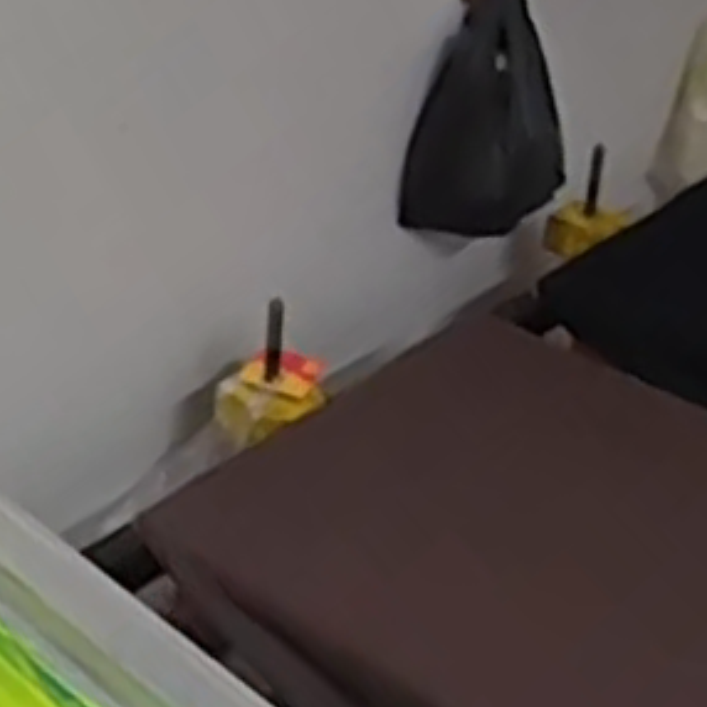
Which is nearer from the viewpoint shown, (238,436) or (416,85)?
(238,436)

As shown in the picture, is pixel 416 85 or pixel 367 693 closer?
pixel 367 693

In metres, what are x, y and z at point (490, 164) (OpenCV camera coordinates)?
(0.126, -0.174, 1.365)

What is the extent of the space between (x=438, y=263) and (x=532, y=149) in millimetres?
183

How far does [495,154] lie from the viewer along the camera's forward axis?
1.354 meters

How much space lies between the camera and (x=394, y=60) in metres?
1.287

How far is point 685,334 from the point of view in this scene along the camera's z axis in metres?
1.664

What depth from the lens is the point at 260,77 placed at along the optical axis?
1.243 metres

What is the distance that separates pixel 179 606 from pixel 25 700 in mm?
237

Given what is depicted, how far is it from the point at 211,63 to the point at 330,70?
0.108 metres

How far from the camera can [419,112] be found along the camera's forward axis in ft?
4.425

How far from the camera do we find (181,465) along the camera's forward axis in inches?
47.59

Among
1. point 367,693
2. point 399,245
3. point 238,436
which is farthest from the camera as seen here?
point 399,245

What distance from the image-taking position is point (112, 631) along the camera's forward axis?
0.744 meters

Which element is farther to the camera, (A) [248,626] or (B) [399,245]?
(B) [399,245]

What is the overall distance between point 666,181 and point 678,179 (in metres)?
0.015

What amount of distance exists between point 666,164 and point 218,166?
695 millimetres

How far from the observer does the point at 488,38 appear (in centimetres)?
129.5

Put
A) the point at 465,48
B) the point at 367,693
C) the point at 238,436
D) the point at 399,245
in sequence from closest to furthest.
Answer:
the point at 367,693 → the point at 238,436 → the point at 465,48 → the point at 399,245

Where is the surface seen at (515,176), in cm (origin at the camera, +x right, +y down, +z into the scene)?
(14.9, -16.3, 137.1)

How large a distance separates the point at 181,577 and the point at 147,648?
243 mm

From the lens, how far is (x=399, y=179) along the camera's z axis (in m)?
1.385

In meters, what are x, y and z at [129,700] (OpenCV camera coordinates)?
(-0.105, 0.162, 0.719)
